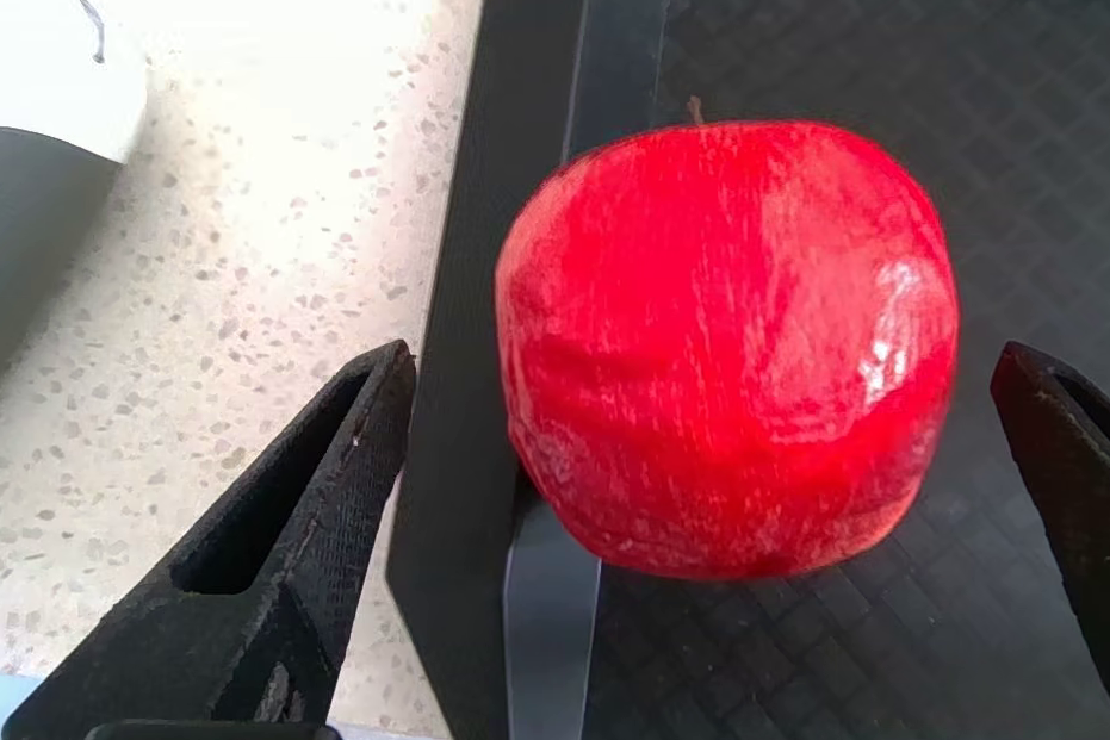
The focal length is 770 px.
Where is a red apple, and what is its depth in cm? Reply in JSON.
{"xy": [723, 287], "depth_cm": 10.2}
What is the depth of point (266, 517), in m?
0.088
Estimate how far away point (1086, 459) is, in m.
0.096
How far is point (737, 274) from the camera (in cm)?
10.2
